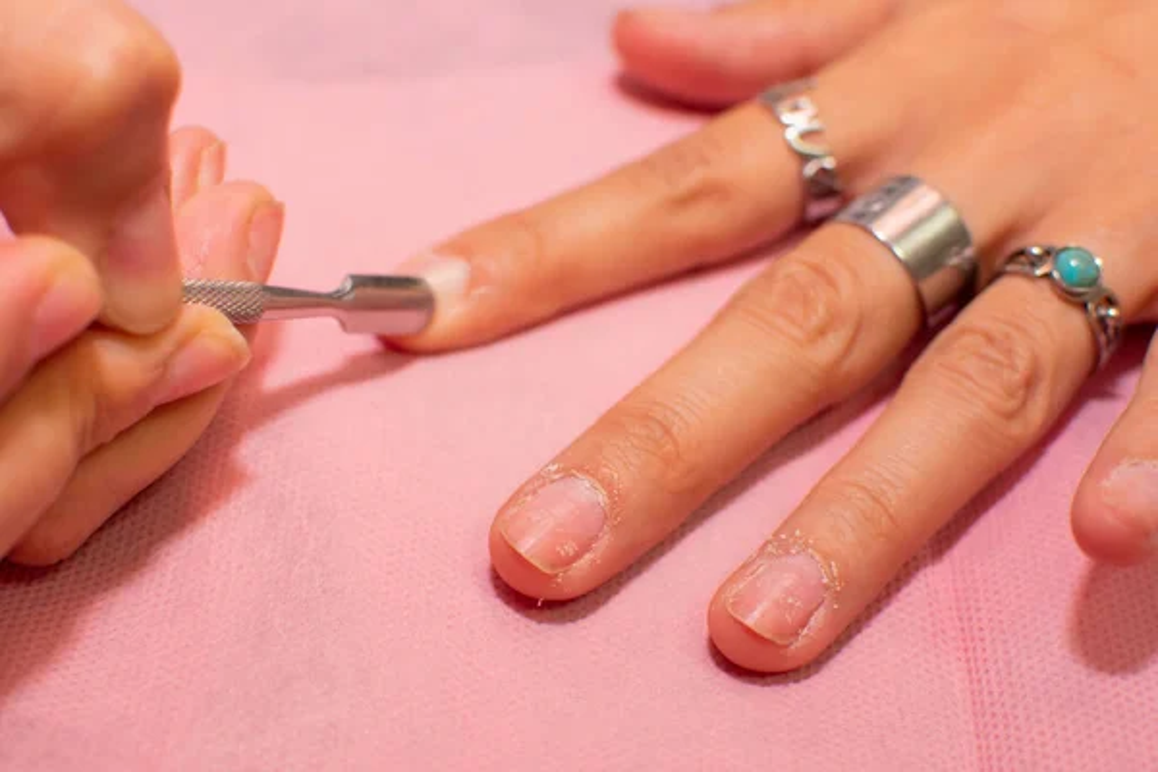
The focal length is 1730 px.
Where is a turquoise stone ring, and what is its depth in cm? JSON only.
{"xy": [1075, 288], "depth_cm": 23.2}
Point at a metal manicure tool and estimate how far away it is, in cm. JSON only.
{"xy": [338, 303], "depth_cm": 22.0}
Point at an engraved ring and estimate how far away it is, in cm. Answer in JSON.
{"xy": [921, 242], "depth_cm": 24.1}
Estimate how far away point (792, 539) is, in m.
0.210
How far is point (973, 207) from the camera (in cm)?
24.3
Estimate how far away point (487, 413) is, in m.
0.228
